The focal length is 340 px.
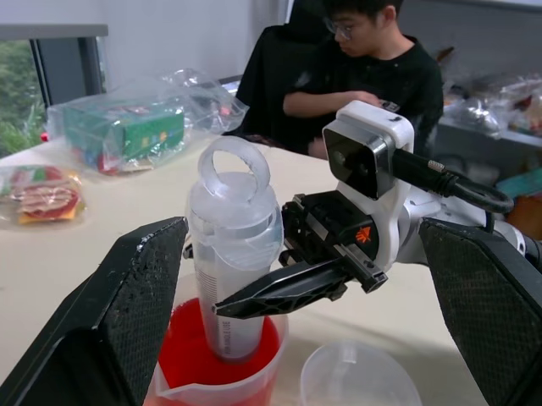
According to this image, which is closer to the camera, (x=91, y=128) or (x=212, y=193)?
(x=212, y=193)

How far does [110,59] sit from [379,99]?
76.3 cm

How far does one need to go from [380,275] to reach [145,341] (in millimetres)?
141

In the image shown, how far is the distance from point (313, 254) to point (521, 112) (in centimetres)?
152.1

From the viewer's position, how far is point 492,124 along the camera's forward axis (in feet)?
4.261

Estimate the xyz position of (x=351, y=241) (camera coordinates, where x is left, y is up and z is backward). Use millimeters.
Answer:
(-47, -20, -198)

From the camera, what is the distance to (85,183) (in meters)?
0.504

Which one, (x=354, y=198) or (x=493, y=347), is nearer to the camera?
(x=493, y=347)

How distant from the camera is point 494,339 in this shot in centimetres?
6.8

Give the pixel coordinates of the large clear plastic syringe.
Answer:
(233,255)

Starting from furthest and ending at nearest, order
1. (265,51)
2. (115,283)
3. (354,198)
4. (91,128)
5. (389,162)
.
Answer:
(265,51), (91,128), (354,198), (389,162), (115,283)

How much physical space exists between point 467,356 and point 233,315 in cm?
10.7

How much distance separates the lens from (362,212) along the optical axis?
21.3 cm

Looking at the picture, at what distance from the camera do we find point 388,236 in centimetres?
20.7

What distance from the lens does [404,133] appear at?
179 mm

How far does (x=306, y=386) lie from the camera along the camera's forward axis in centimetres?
20.0

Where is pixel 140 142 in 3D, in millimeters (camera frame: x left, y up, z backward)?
(219, 108, -549)

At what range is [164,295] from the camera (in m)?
0.082
